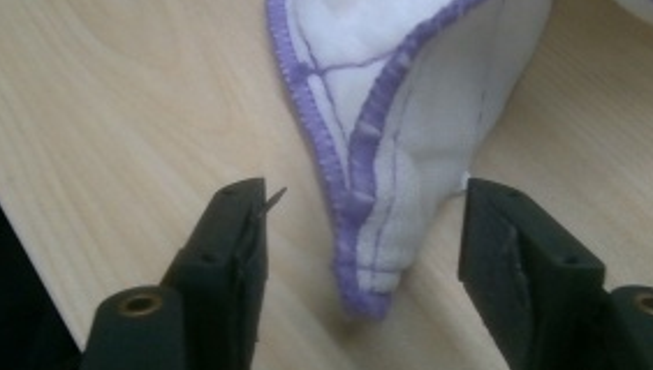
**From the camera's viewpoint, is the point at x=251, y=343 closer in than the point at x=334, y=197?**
Yes.

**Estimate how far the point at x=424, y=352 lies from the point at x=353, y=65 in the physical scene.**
About 3.2 inches.

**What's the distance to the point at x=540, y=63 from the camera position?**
About 6.0 inches.

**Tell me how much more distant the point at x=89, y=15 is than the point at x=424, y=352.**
About 1.7 inches.

